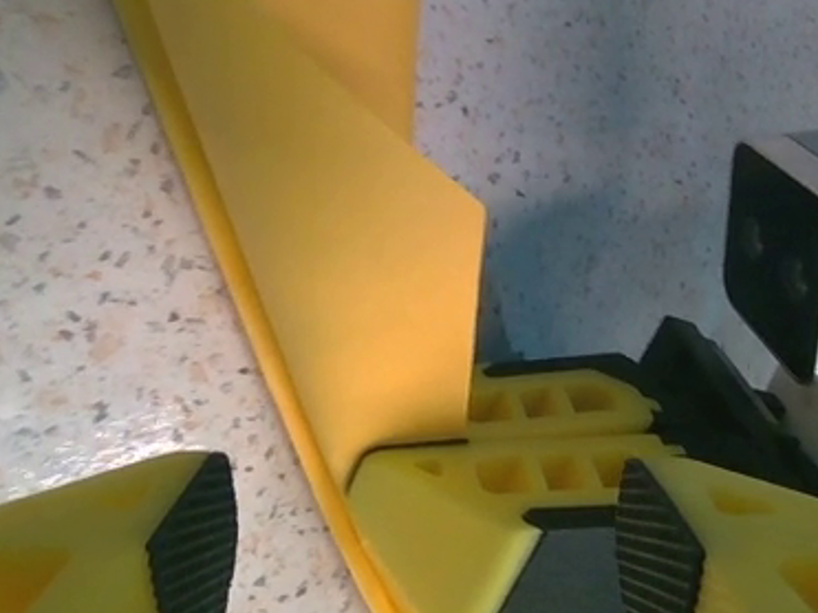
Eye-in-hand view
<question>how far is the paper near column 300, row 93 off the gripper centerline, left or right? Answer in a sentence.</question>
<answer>Lining my fingers up with the paper near column 300, row 93 takes a sideways move of 21 millimeters left.</answer>
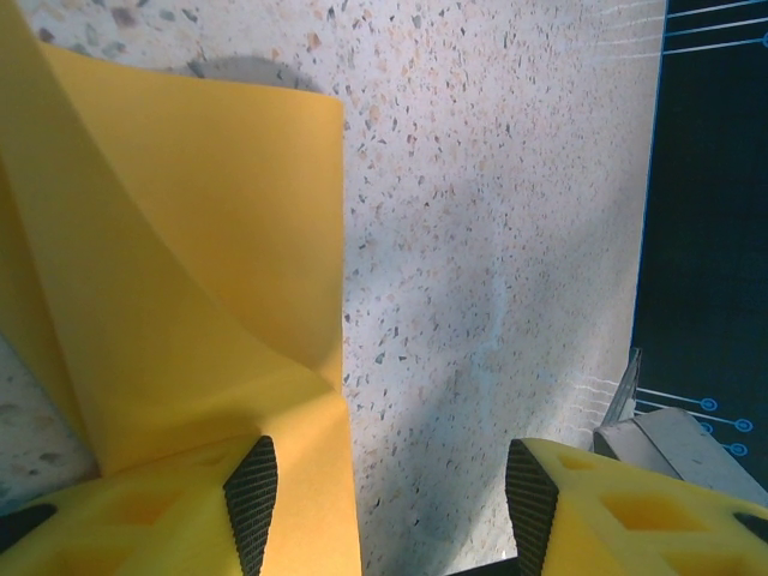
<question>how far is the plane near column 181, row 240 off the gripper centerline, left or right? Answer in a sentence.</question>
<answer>Lining my fingers up with the plane near column 181, row 240 takes a sideways move of 36 millimeters left.</answer>
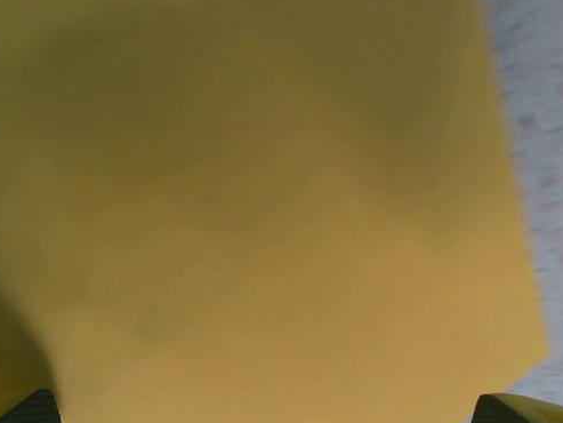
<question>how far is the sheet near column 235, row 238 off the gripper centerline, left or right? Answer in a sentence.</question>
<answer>Lining my fingers up with the sheet near column 235, row 238 takes a sideways move of 7 millimeters left.</answer>
